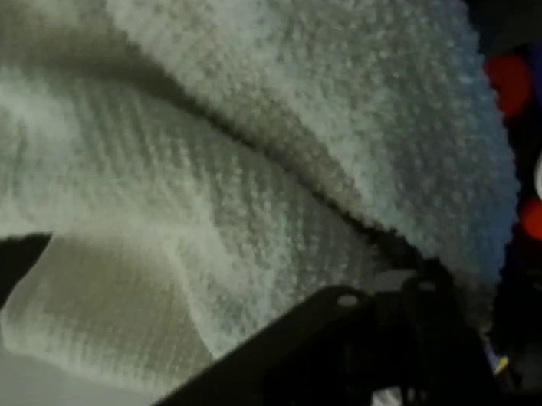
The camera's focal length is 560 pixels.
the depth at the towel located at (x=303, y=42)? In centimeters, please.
13.4 centimeters.
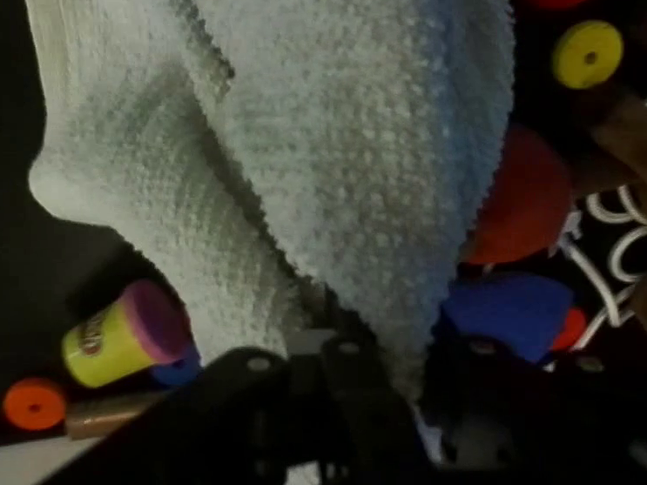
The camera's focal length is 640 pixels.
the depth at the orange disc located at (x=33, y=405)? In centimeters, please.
39.5 centimeters.
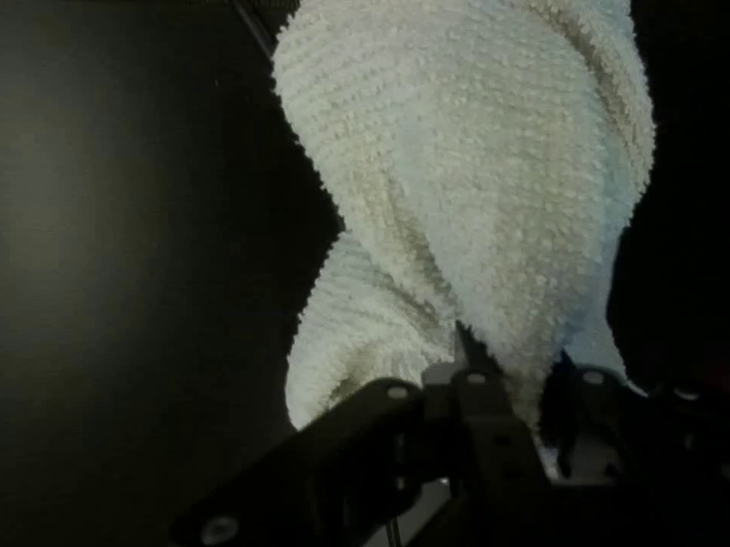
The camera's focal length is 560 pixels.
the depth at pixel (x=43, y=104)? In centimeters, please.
28.7 centimeters.
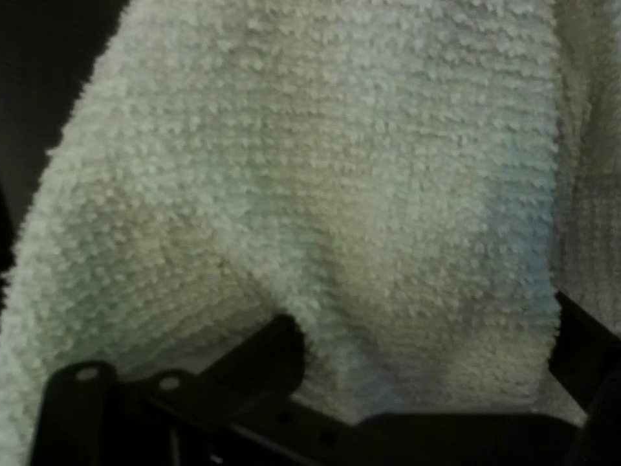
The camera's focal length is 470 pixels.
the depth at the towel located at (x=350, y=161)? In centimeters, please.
11.3 centimeters.
